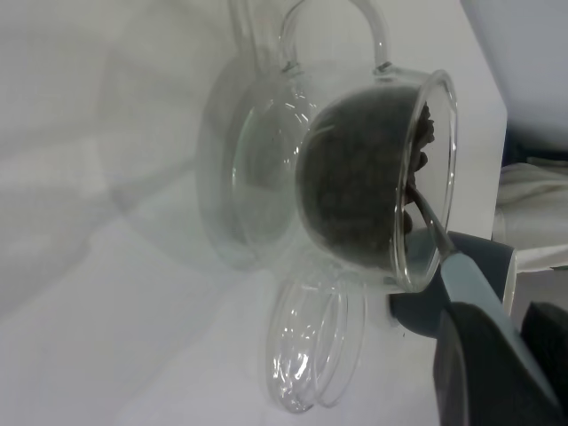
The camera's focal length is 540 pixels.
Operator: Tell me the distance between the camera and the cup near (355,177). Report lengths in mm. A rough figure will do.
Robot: 205 mm
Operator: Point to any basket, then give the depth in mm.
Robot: not in view
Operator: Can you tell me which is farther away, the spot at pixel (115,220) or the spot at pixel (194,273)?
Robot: the spot at pixel (194,273)
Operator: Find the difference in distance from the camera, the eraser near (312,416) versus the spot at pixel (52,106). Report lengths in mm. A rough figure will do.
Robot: eraser not found
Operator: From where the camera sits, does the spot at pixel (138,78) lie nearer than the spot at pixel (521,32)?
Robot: yes
